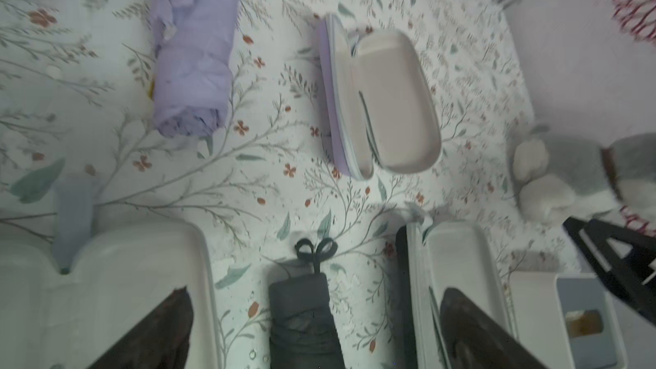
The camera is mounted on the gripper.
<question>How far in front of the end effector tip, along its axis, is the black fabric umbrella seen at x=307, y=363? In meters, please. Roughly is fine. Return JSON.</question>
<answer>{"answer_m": 0.06}</answer>
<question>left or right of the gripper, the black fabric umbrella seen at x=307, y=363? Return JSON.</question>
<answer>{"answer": "left"}</answer>
